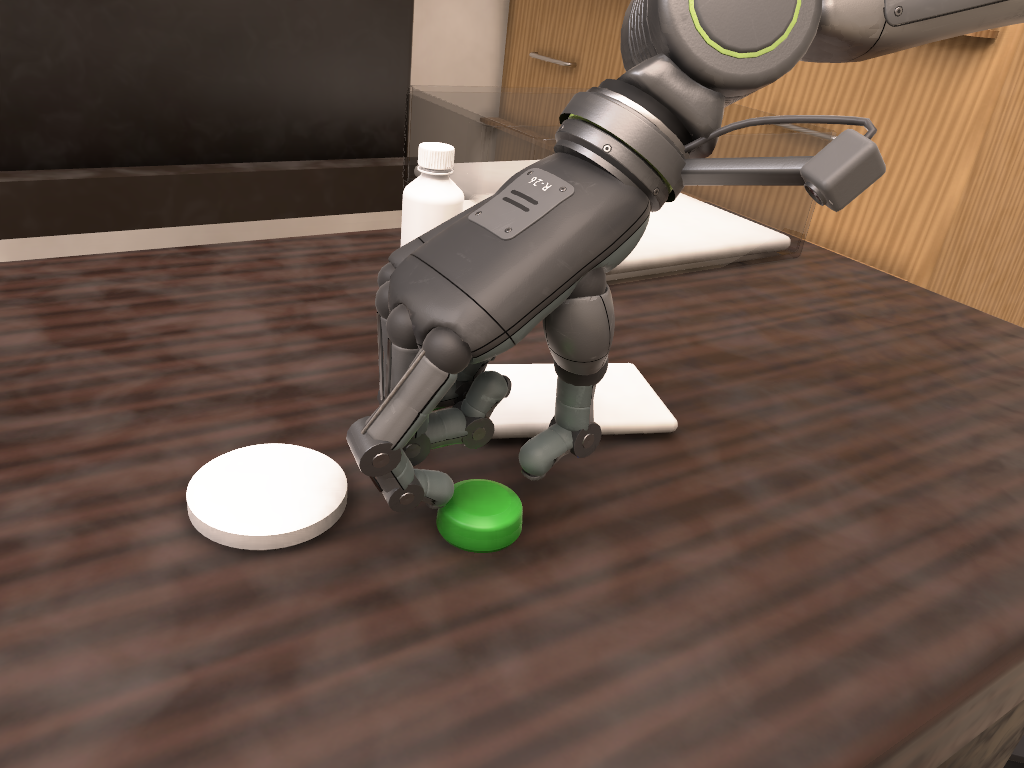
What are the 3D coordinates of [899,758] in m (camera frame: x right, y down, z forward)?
(0.154, 0.149, 0.318)

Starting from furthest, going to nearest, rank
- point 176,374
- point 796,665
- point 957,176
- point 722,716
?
point 957,176 → point 176,374 → point 796,665 → point 722,716

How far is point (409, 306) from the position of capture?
0.33 m

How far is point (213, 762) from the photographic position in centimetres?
26.7

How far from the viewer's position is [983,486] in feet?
1.56

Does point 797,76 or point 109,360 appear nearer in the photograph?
point 109,360

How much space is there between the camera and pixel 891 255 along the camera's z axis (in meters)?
1.33

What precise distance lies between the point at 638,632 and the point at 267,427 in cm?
23.4

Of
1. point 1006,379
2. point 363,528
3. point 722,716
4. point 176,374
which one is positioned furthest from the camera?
point 1006,379

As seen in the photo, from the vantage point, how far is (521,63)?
2085 mm

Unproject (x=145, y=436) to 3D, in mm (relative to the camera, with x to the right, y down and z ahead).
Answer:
(-196, 28, 427)

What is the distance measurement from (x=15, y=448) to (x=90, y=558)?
4.07 inches

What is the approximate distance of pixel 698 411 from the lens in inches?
20.41

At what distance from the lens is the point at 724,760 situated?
0.948ft

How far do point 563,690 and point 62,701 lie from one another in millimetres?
180

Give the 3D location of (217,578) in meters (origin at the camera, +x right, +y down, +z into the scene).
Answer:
(-0.126, 0.083, 0.341)

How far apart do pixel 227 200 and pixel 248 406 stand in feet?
1.83

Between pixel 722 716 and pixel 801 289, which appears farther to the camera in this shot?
pixel 801 289

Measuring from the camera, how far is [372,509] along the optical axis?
15.50 inches

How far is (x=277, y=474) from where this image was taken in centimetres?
38.9

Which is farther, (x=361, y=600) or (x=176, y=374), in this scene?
(x=176, y=374)

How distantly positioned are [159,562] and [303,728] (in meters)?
0.11

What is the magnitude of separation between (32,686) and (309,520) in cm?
12.0
